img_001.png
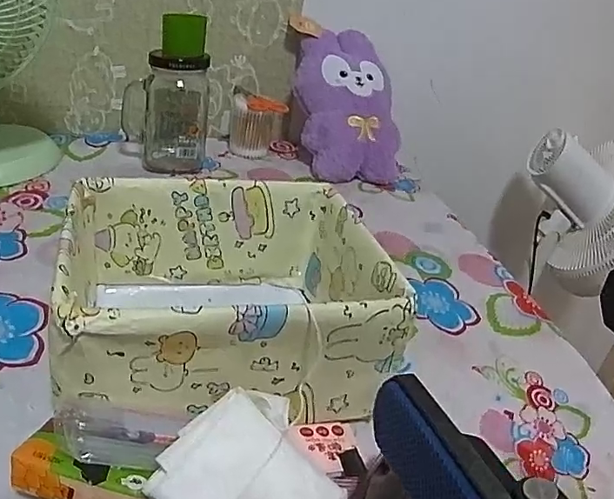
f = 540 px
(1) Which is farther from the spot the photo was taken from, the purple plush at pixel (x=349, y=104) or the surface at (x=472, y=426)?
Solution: purple plush at pixel (x=349, y=104)
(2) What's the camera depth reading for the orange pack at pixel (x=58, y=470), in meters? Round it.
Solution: 0.22
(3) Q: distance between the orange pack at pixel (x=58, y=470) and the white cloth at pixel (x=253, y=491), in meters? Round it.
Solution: 0.09
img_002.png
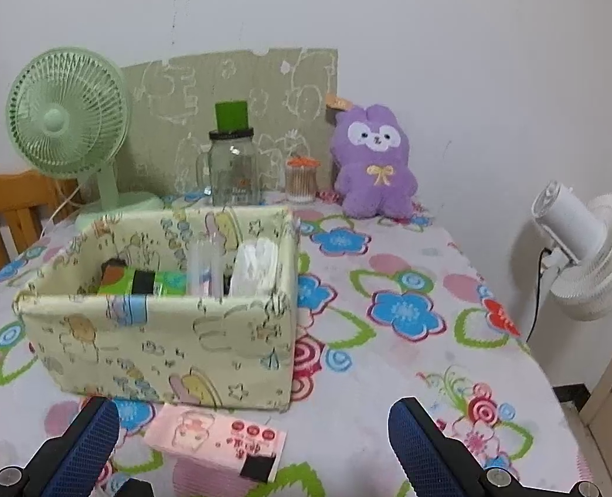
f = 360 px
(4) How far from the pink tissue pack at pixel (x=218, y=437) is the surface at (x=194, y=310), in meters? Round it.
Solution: 0.09
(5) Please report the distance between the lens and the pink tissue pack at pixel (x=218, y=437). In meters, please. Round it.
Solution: 0.20
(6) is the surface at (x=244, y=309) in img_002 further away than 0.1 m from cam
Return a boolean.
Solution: true
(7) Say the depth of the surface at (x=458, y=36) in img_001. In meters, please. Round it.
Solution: 0.80
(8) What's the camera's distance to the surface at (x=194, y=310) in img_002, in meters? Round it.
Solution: 0.19
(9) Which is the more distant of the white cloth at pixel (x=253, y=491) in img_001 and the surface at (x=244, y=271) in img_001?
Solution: surface at (x=244, y=271) in img_001
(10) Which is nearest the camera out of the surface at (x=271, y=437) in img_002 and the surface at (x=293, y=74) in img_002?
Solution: surface at (x=271, y=437) in img_002
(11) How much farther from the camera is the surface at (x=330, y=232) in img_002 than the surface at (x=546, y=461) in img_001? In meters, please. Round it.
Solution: 0.19
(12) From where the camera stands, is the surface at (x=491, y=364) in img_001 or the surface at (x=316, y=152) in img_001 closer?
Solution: surface at (x=491, y=364) in img_001
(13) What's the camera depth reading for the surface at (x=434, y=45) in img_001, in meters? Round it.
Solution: 0.79
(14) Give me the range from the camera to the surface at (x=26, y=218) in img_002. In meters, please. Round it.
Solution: 0.67
